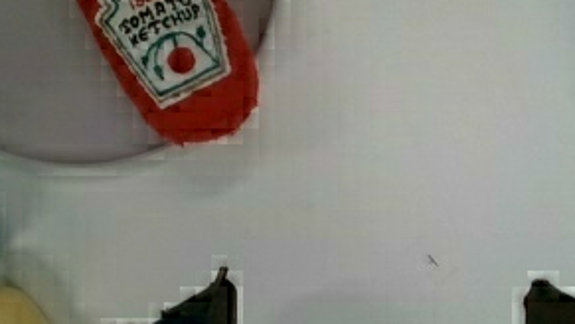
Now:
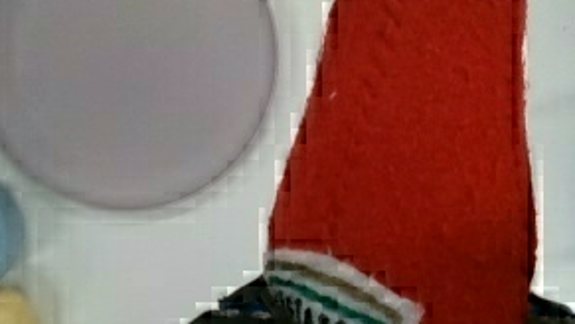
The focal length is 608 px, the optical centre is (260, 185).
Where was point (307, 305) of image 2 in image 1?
moved
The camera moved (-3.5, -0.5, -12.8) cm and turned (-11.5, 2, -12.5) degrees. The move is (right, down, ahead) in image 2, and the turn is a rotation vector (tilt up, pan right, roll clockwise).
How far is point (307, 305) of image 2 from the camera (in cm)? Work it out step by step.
Match in image 1: it moved, so can't triangulate
Depth: about 12.9 cm
